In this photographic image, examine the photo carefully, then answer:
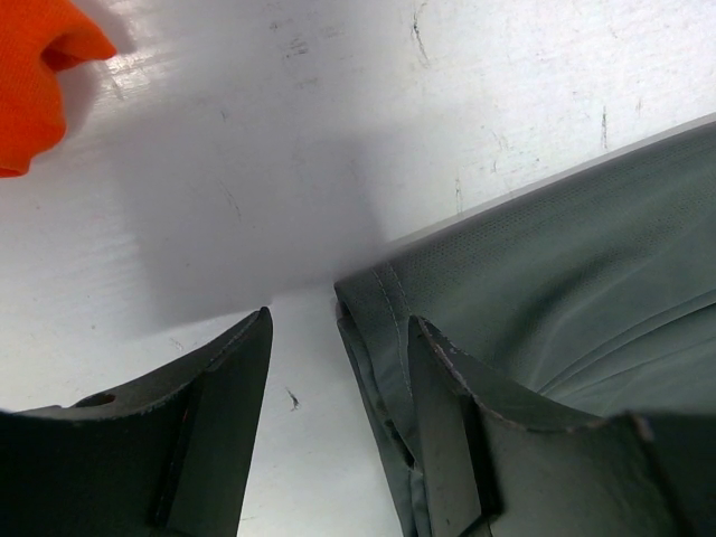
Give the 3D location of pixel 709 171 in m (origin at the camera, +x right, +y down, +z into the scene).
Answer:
(0.160, -0.045, 0.196)

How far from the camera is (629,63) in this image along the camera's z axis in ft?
0.518

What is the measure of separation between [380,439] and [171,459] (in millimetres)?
148

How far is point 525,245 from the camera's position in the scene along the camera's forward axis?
18.2 cm

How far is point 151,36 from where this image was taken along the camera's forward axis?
4.41 inches

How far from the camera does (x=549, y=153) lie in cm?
16.6

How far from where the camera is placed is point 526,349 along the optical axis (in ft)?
0.633

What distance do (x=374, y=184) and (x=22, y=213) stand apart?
105 mm

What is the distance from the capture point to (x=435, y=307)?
17.8cm

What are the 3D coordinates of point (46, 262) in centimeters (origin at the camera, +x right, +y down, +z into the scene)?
(-9.3, -0.3, 13.0)

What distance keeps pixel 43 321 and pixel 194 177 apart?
0.068 metres

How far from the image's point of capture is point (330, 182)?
0.146m

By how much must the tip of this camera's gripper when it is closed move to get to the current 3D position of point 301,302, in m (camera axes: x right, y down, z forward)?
(-0.015, -0.006, 0.015)

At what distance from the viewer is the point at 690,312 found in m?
0.238

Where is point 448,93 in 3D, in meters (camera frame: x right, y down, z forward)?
(0.030, -0.058, 0.143)

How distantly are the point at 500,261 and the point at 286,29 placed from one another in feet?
0.386

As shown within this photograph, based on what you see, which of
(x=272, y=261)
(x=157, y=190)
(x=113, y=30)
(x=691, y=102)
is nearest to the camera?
(x=113, y=30)

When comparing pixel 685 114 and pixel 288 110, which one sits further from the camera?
pixel 685 114

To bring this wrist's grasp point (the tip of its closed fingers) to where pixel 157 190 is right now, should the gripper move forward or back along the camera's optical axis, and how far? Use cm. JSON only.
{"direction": "back", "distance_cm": 1.9}

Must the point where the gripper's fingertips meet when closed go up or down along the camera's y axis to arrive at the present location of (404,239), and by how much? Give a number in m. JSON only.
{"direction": "up", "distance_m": 0.029}

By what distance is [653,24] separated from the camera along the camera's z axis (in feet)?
0.503

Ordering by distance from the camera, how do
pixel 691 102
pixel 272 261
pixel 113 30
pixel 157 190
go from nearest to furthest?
pixel 113 30 → pixel 157 190 → pixel 272 261 → pixel 691 102

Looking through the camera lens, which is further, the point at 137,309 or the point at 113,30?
the point at 137,309

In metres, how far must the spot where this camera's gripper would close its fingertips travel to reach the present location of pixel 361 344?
0.025

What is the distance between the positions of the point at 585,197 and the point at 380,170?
0.093m

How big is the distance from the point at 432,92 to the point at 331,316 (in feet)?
0.290

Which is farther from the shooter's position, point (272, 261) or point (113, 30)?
point (272, 261)
